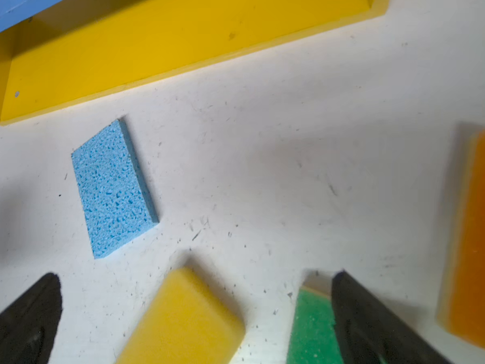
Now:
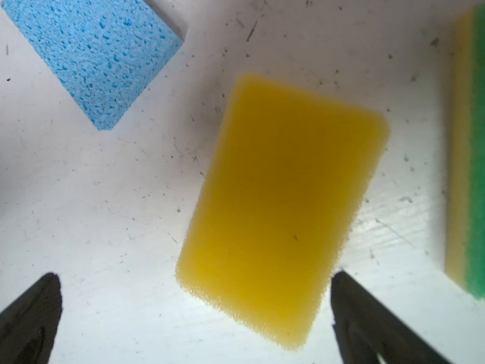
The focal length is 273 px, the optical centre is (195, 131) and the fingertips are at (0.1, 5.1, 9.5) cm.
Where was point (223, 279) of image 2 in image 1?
out of view
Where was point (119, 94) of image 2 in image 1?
[112, 243]
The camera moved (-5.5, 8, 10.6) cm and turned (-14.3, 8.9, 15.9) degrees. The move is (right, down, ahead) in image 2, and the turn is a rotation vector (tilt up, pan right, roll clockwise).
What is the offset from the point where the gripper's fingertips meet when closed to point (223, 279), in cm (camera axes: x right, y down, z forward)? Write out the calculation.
Same point in image 1: out of view, so can't triangulate
Depth by eye: about 13.9 cm
Right of the camera: about 1.4 cm
Down from the camera: about 7.0 cm
From the fingertips = (right, down, depth) - fingertips = (1.4, 7.0, 13.9) - (0.1, 5.1, 9.5) = (1.3, 1.9, 4.4) cm
Between the fingers? no
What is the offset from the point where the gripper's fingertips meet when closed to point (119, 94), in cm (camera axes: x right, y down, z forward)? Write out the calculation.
Same point in image 1: (112, 243)
Lens distortion: small, but non-square pixels can throw off triangulation
Depth by eye: about 16.7 cm
Right of the camera: about -4.7 cm
Down from the camera: about -2.1 cm
From the fingertips = (right, down, depth) - fingertips = (-4.7, -2.1, 16.7) - (0.1, 5.1, 9.5) = (-4.8, -7.2, 7.2) cm
Between the fingers? no
